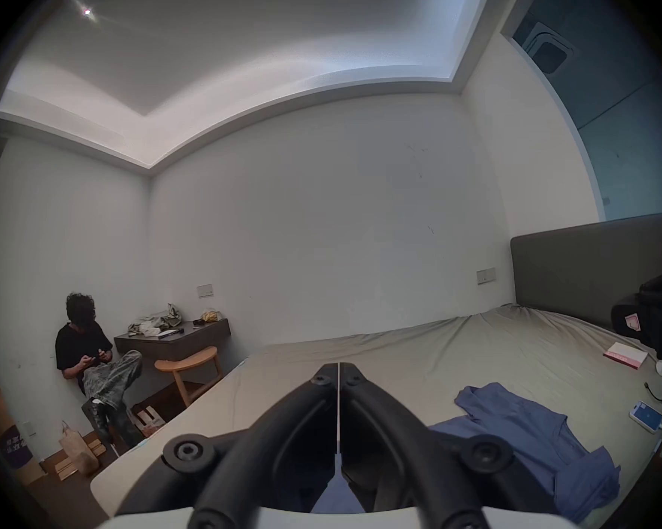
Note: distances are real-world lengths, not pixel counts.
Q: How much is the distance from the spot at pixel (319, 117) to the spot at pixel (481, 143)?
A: They're about 1.33 meters apart.
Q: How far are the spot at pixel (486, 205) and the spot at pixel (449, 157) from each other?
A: ~0.45 meters
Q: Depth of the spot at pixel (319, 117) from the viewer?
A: About 1.45 meters.
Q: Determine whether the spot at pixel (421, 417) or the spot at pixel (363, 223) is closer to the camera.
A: The spot at pixel (421, 417) is the nearer one.
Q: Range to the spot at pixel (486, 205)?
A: Maybe 1.27 meters.
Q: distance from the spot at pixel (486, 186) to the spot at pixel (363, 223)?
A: About 1.03 meters.
